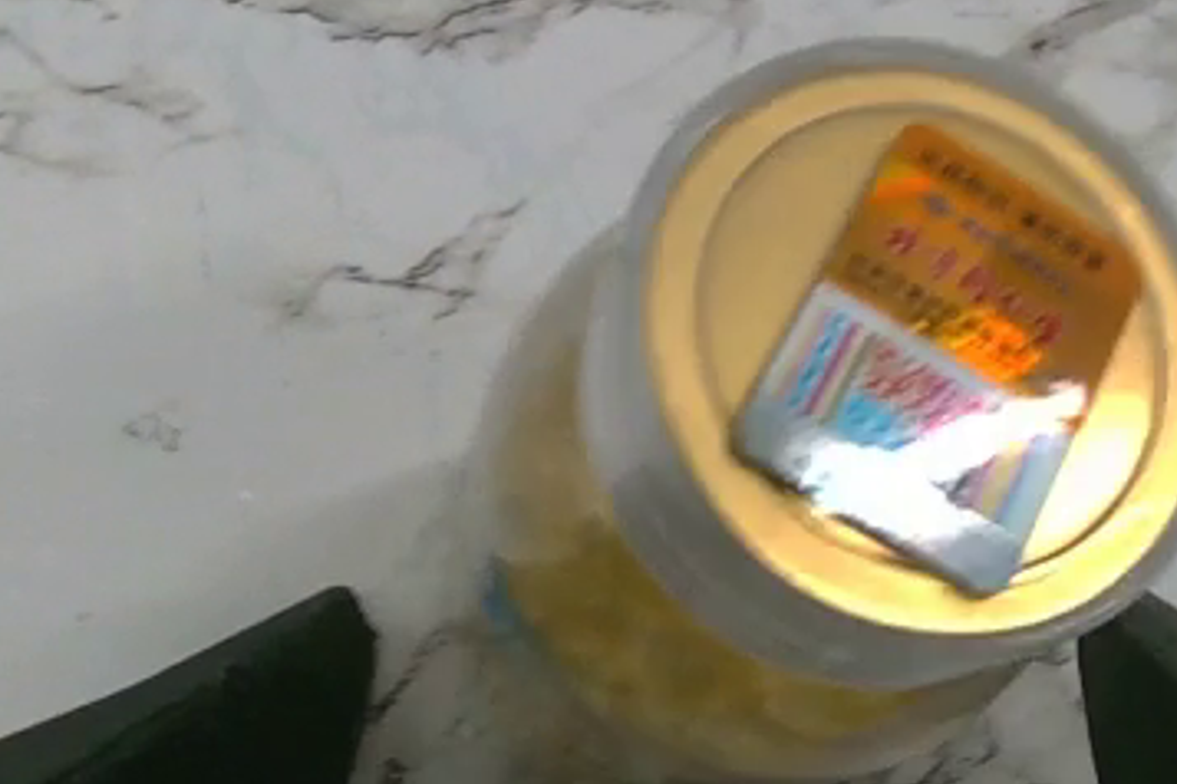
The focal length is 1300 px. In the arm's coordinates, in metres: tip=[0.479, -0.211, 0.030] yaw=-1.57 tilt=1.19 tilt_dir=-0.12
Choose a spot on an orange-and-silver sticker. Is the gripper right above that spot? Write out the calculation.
Orange-and-silver sticker: at (921, 357)
Where the gripper would land: (721, 619)
Offset right in the image ≈ -0.008 m (measured parallel to the ground, though from here the point appears right of the landing spot)
Offset up in the image ≈ 0.001 m
Image right, in the arm's axes = (cos(yaw), sin(yaw)) = (cos(-1.57), sin(-1.57)) = (0.001, -1.000)
Image up, in the arm's axes = (-sin(yaw), cos(yaw)) = (1.000, 0.001)
Move = offset right × image right + offset up × image up = -0.008 × (0.001, -1.000) + 0.001 × (1.000, 0.001) = (0.001, 0.008) m
Target = tip + move = (0.479, -0.211) + (0.001, 0.008) = (0.480, -0.203) m
Distance to move = √(0.001² + 0.008²) = 0.008 m
Lined up (within 0.02 m)? 0.008 < 0.02, so yes
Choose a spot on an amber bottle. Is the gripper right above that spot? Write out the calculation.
Amber bottle: at (839, 479)
Where the gripper would land: (721, 619)
Offset right in the image ≈ -0.013 m (measured parallel to the ground, though from here the point appears right of the landing spot)
Offset up in the image ≈ -0.007 m (measured parallel to the ground, though from here the point appears above the landing spot)
Image right, in the arm's axes = (cos(yaw), sin(yaw)) = (cos(-1.57), sin(-1.57)) = (0.001, -1.000)
Image up, in the arm's axes = (-sin(yaw), cos(yaw)) = (1.000, 0.001)
Move = offset right × image right + offset up × image up = -0.013 × (0.001, -1.000) + (-0.007) × (1.000, 0.001) = (-0.007, 0.013) m
Target = tip + move = (0.479, -0.211) + (-0.007, 0.013) = (0.472, -0.198) m
Distance to move = √((-0.007)² + 0.013²) = 0.015 m
Lined up (within 0.02 m)? 0.015 < 0.02, so yes
